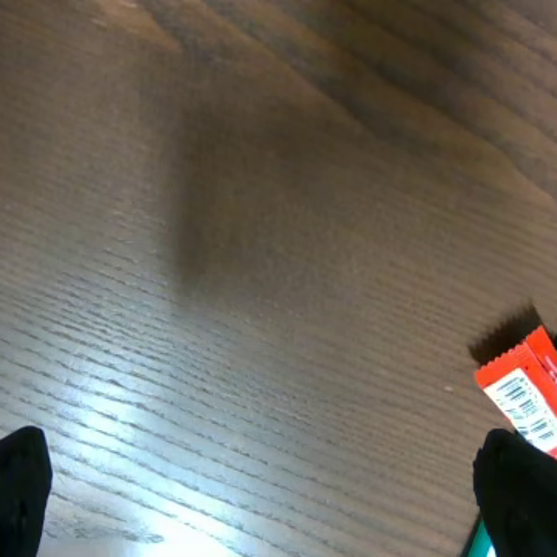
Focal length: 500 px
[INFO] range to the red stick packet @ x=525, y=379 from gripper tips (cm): 13.8
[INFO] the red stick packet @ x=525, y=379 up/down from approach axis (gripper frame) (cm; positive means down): 4.5
